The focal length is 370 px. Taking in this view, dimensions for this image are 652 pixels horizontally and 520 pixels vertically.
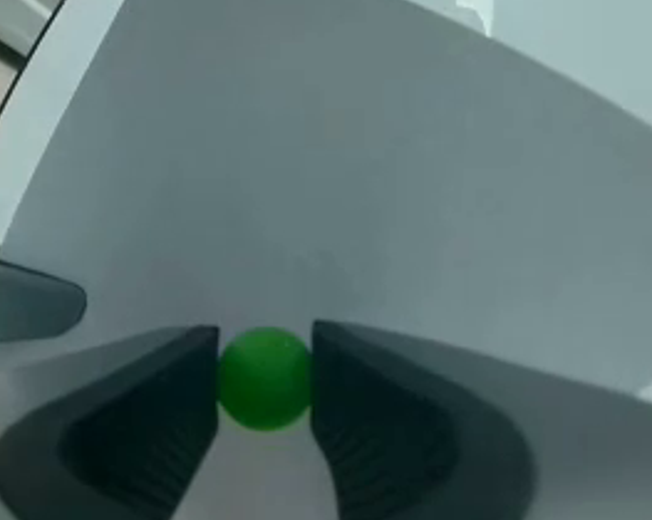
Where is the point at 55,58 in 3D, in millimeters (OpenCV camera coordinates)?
(-384, -268, 389)

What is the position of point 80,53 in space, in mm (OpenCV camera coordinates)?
(-318, -253, 364)

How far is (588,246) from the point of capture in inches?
6.76

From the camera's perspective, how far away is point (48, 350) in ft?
0.483

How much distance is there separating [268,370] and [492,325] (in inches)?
3.98

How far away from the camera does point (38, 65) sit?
40.4 centimetres

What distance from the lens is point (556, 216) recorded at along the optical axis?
0.537 feet

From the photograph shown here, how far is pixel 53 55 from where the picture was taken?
1.292 feet

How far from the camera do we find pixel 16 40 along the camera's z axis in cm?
109.0

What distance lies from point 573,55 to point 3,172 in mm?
604

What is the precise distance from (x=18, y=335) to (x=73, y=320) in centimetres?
2.5

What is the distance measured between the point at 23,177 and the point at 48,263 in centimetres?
32.1

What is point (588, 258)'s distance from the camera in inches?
6.79

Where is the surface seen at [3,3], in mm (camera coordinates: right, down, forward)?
(-1273, -934, 896)

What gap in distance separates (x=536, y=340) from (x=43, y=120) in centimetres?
52.5

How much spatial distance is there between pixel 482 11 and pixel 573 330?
199 mm

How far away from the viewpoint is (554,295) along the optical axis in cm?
16.5

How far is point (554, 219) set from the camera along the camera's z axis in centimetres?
16.4
